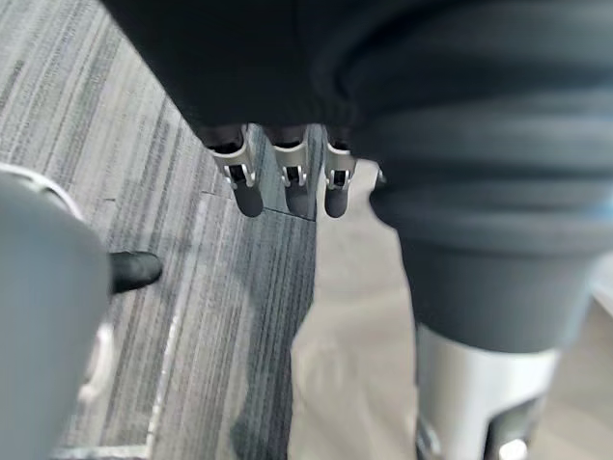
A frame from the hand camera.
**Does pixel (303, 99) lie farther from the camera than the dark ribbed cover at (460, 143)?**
yes

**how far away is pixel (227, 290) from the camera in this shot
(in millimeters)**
547

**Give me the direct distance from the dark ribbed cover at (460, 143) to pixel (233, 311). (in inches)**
21.4

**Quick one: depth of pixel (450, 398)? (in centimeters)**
6.7

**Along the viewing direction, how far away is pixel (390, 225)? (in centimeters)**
6.5

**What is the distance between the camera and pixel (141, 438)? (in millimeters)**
458

